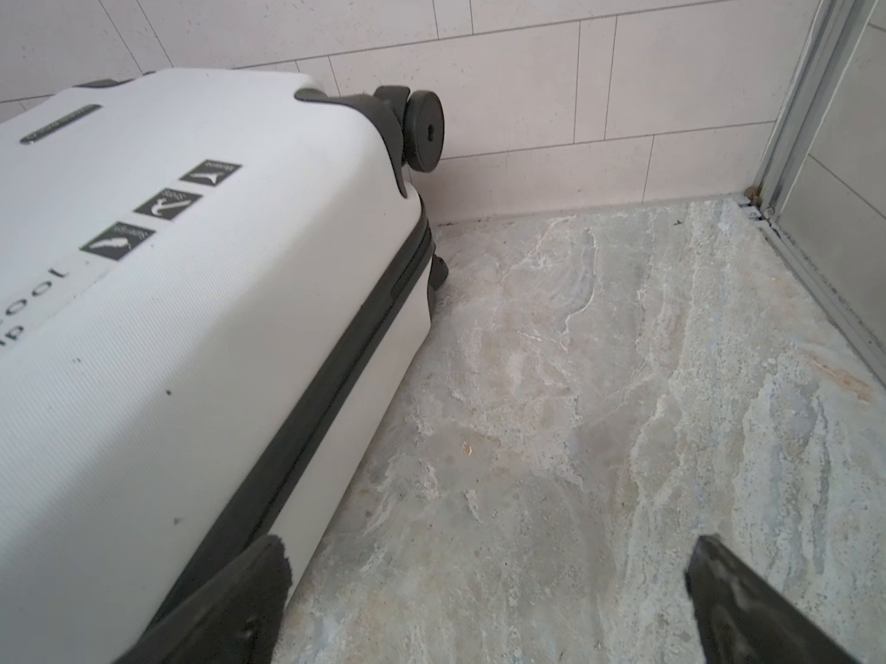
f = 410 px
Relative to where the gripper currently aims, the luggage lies 0.13 m left and 0.03 m up.
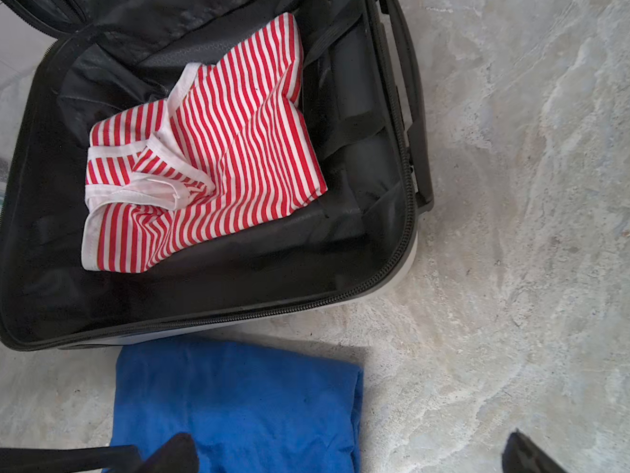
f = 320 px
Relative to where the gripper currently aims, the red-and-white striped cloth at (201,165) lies 0.15 m left and 0.02 m up.
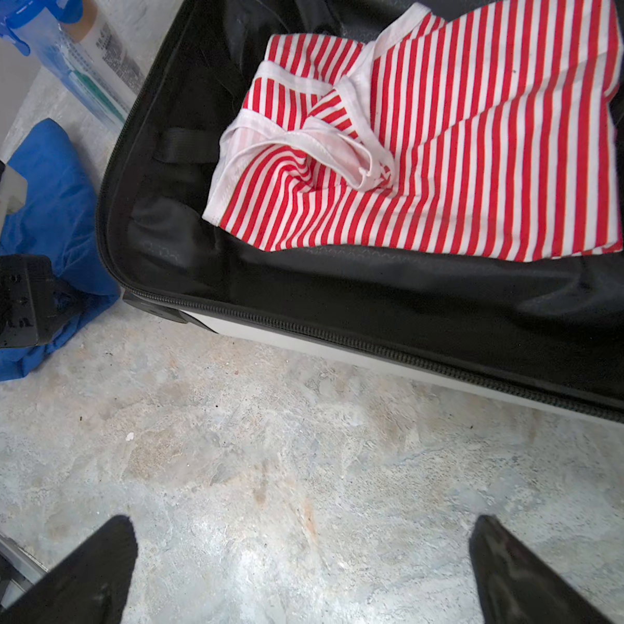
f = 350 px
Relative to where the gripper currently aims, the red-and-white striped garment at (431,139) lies 0.11 m right and 0.09 m up.
